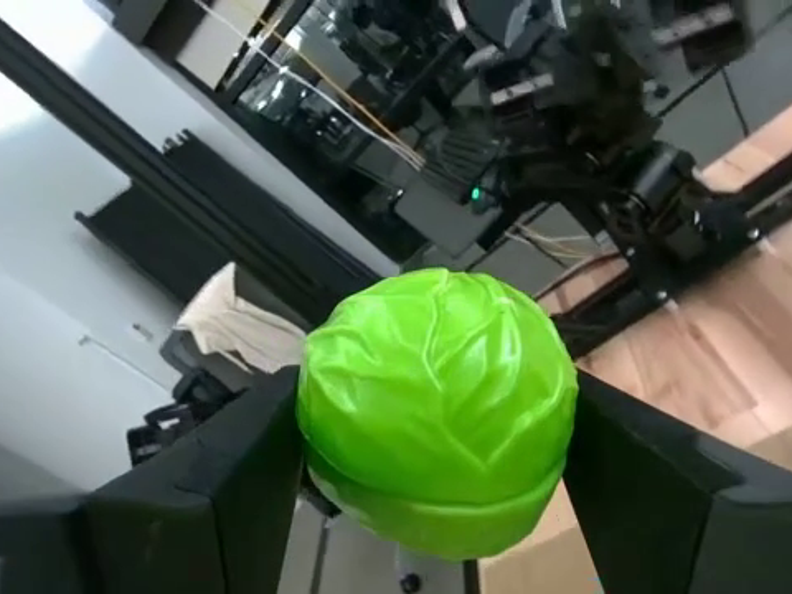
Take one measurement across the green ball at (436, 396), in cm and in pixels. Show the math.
True size ≈ 4.5 cm
Edge pixels: (418, 549), (452, 273)
Size in the image = sqrt((452 - 418)^2 + (549 - 273)^2) = 278 px
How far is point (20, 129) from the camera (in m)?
2.993
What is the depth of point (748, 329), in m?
0.510
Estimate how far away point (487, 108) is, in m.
0.442
